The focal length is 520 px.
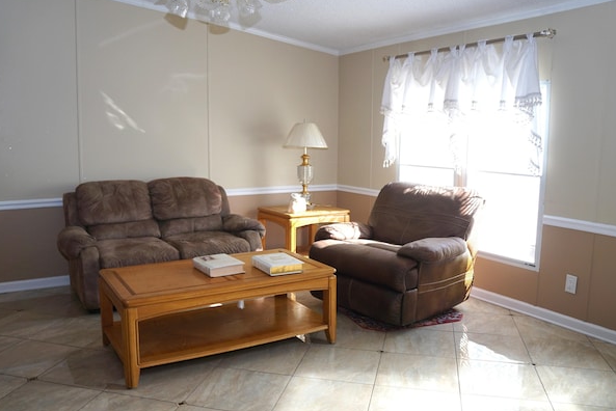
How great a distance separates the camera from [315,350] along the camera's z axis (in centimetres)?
316

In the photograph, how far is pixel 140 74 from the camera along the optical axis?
14.8ft

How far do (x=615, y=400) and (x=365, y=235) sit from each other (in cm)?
213

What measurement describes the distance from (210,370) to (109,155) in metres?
2.33

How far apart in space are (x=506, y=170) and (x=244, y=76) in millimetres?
2572

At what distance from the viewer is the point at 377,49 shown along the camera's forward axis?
17.2 feet

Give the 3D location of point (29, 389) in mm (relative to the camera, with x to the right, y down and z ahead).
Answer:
(-1401, 928, 2625)

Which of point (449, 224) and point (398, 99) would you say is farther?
point (398, 99)

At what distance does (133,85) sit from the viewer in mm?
4482

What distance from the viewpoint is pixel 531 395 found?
267 centimetres

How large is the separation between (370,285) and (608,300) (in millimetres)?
1548

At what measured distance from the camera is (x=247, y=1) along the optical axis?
2799 millimetres

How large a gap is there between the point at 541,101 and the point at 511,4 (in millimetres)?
754

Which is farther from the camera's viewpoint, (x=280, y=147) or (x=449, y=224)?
(x=280, y=147)

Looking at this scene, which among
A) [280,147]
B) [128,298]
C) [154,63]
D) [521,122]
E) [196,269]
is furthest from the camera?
[280,147]

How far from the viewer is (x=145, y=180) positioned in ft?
15.2

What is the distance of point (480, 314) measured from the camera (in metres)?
3.89

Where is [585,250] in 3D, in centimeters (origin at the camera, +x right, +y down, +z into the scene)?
(188, 31, 358)

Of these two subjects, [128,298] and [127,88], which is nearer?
[128,298]

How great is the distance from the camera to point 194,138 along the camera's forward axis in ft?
15.9

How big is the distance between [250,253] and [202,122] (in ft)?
5.93

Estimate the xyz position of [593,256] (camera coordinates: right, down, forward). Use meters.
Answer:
(1.91, 0.34, 3.53)

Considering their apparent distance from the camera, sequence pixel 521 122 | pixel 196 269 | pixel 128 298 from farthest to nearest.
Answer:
pixel 521 122, pixel 196 269, pixel 128 298
